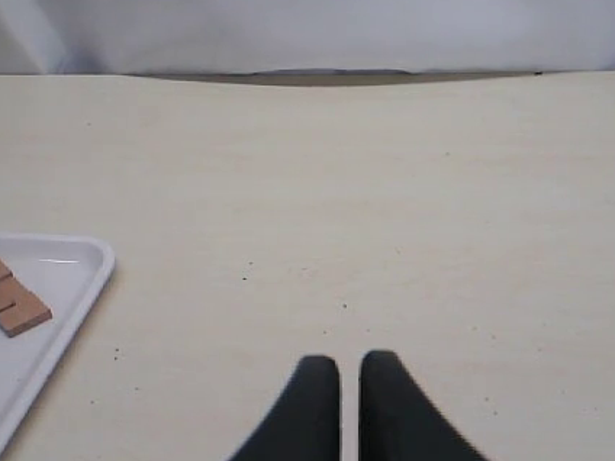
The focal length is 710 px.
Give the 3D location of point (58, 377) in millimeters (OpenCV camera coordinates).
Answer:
(-127, 76, 370)

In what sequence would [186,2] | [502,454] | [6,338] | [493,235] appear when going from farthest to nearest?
1. [186,2]
2. [493,235]
3. [6,338]
4. [502,454]

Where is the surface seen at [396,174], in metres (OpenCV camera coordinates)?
(0.066, -0.042, 0.531)

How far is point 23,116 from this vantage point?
0.633 m

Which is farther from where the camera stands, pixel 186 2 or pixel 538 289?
pixel 186 2

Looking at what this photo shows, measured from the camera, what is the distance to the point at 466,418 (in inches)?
13.41

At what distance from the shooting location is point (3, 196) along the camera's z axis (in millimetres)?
522

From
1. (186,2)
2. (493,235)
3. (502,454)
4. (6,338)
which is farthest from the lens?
(186,2)

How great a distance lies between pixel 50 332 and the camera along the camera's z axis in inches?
15.64

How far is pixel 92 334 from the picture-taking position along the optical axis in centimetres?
39.7

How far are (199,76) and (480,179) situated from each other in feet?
1.013

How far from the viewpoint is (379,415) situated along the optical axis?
0.092 m

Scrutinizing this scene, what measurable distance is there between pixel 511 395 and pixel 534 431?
0.076 ft

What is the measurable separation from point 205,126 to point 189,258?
0.187 meters

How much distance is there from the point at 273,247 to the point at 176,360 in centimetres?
11.1

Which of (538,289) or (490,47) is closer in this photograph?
(538,289)

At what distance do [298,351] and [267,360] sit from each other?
0.068 ft

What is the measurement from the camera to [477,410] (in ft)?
1.129

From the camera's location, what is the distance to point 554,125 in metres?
0.589

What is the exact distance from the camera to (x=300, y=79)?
681 mm

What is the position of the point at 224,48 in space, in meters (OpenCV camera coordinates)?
(-0.078, -0.170, 0.672)

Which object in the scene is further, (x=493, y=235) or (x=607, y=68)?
(x=607, y=68)

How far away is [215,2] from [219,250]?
290mm
